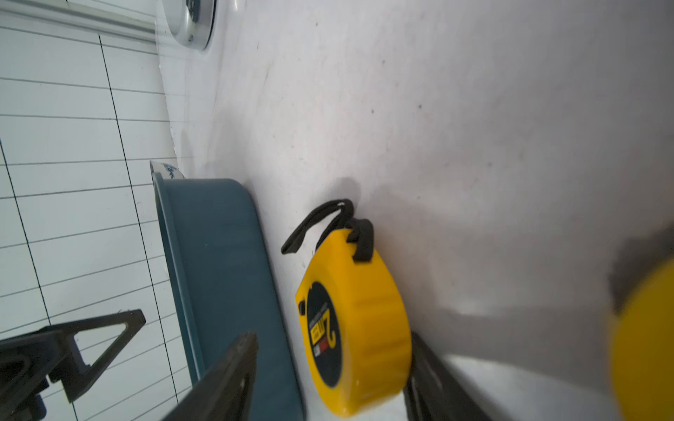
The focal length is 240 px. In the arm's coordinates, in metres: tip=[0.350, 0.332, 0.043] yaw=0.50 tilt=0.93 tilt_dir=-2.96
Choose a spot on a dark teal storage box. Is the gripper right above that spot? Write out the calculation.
Dark teal storage box: at (218, 255)
Going straight down, the gripper lands at: (329, 345)
Offset right in the image ≈ -0.105 m
Offset up in the image ≈ 0.005 m
Image right, in the arm's axes = (cos(yaw), sin(yaw)) = (cos(0.50), sin(0.50)) = (0.878, 0.479)
Image up, in the arm's axes = (-sin(yaw), cos(yaw)) = (-0.479, 0.878)
Move = offset right * image right + offset up * image up = -0.105 * (0.878, 0.479) + 0.005 * (-0.479, 0.878) = (-0.095, -0.046) m
Target = tip + move = (0.350, 0.332) + (-0.095, -0.046) = (0.255, 0.286) m
Distance to move = sqrt((-0.095)^2 + (-0.046)^2) = 0.106 m
Lined up (within 0.02 m)? 0.106 >= 0.02, so no
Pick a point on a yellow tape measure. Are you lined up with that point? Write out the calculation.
Yellow tape measure: at (357, 316)
Going straight down, the gripper lands at: (329, 345)
Offset right in the image ≈ 0.016 m
Offset up in the image ≈ 0.021 m
Image right, in the arm's axes = (cos(yaw), sin(yaw)) = (cos(0.50), sin(0.50)) = (0.878, 0.479)
Image up, in the arm's axes = (-sin(yaw), cos(yaw)) = (-0.479, 0.878)
Move = offset right * image right + offset up * image up = 0.016 * (0.878, 0.479) + 0.021 * (-0.479, 0.878) = (0.004, 0.026) m
Target = tip + move = (0.350, 0.332) + (0.004, 0.026) = (0.354, 0.358) m
Distance to move = sqrt(0.004^2 + 0.026^2) = 0.026 m
Lined up (within 0.02 m)? 0.026 >= 0.02, so no
